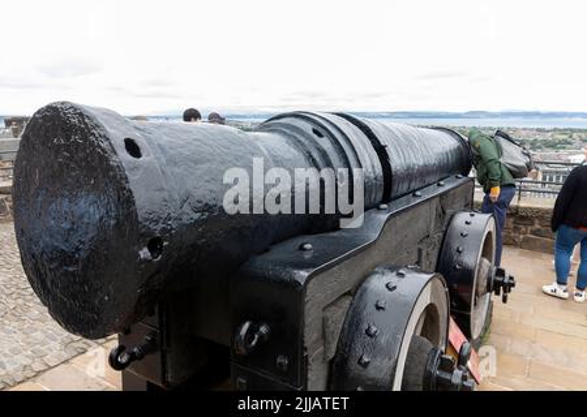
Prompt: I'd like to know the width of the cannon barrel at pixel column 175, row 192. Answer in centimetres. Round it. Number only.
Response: 76

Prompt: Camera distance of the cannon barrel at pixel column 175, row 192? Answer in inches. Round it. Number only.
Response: 134

